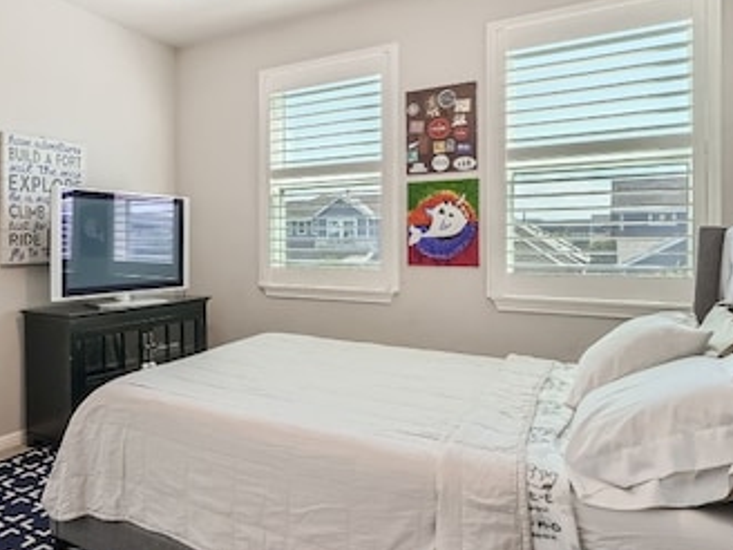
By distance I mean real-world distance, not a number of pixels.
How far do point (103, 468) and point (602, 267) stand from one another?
2.65 meters

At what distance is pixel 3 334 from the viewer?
3.03 meters

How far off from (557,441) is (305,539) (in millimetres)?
741

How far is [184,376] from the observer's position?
2.21 m

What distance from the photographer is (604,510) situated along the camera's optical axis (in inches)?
57.3

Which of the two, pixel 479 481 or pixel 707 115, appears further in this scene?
pixel 707 115

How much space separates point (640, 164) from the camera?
3.32 m

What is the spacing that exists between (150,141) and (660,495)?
378cm

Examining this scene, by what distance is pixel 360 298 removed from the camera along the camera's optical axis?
386 centimetres

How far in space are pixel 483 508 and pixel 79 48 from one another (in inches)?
139

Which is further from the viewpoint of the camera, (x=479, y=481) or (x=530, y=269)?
(x=530, y=269)

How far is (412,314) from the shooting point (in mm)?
3757

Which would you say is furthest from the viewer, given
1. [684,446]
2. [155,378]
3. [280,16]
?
[280,16]

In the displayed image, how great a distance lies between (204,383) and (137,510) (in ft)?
1.62

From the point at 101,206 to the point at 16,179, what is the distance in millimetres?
520

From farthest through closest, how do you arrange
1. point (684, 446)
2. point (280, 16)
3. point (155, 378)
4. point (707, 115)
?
point (280, 16) → point (707, 115) → point (155, 378) → point (684, 446)

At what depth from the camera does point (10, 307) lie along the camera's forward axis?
10.0 feet

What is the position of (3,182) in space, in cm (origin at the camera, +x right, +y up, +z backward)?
(-210, 53, -294)

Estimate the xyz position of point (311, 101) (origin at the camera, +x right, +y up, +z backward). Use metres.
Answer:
(-0.41, 1.20, -3.96)

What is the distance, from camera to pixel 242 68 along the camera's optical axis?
13.5 ft

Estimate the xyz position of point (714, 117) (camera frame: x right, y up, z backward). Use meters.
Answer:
(1.58, 0.77, -3.18)

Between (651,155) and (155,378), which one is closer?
(155,378)

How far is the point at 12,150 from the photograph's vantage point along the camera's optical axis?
298 cm
